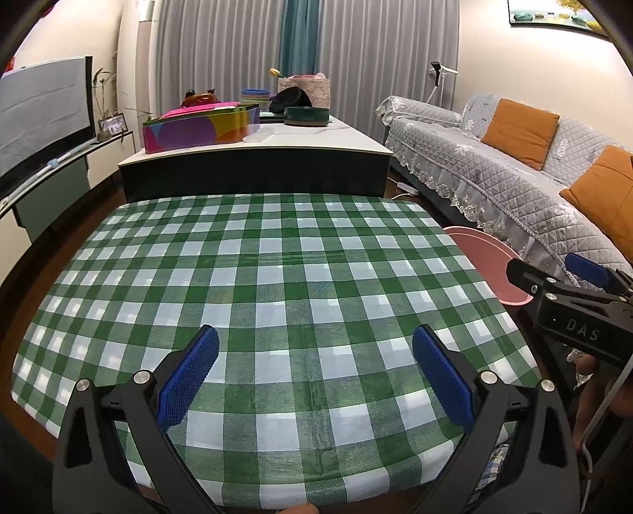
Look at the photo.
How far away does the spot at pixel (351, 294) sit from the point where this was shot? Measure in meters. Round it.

Estimated at 0.27 m.

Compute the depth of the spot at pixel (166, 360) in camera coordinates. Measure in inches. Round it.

It's roughly 3 in from the lens.

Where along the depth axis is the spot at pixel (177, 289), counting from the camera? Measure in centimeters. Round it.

Maybe 25 cm.

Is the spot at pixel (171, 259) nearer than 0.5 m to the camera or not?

yes

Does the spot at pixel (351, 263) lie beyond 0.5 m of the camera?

no

